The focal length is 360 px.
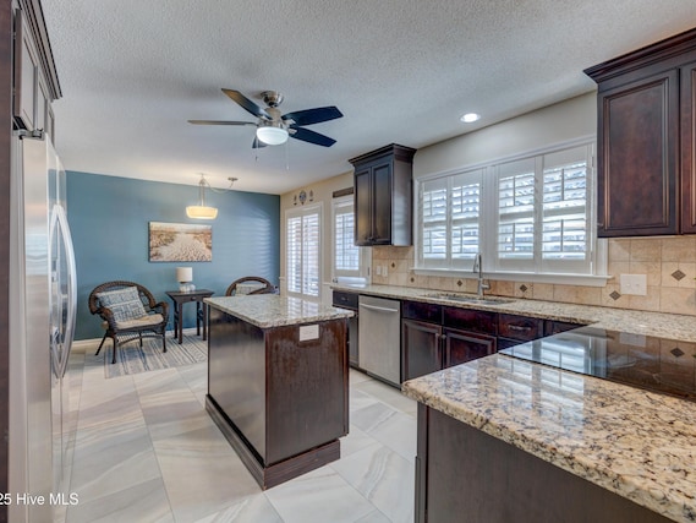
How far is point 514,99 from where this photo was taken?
8.49 feet

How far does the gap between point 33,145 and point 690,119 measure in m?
2.94

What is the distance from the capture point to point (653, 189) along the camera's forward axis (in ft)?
6.40

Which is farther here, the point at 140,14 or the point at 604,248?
the point at 604,248

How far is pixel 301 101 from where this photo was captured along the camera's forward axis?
265cm

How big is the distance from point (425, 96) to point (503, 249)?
141cm

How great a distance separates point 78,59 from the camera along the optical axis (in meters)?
2.14

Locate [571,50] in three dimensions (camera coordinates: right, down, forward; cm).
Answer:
(126, -119, 197)

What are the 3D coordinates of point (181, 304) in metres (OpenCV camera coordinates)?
(-2.29, 0.59, 4.98)

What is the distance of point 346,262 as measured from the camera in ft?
16.0

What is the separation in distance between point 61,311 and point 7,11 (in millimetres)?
1164

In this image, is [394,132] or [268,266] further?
[268,266]

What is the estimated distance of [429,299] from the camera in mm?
2933

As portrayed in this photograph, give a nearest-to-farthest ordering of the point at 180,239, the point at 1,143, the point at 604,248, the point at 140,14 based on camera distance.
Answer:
1. the point at 1,143
2. the point at 140,14
3. the point at 604,248
4. the point at 180,239

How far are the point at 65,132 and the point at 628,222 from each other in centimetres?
457

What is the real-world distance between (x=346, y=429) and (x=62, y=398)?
5.16 feet

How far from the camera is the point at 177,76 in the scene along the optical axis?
232cm

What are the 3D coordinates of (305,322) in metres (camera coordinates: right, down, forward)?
(-0.25, 0.36, 2.09)

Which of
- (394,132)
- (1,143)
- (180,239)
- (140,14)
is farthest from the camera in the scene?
(180,239)

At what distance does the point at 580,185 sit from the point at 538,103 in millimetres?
701

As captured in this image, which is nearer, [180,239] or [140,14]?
[140,14]

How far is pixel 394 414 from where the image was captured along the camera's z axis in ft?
9.19

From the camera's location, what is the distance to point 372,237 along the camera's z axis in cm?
394
